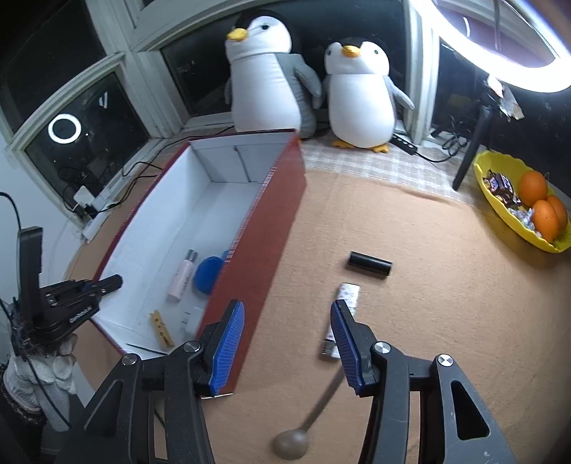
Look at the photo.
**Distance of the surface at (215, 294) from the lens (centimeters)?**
15 centimeters

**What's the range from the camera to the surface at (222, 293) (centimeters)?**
16 centimeters

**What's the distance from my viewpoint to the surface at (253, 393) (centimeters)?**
20 centimeters

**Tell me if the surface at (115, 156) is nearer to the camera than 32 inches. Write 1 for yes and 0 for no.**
1

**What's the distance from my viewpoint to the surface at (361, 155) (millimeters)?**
359 millimeters

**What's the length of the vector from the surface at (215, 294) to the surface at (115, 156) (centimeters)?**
67 centimeters

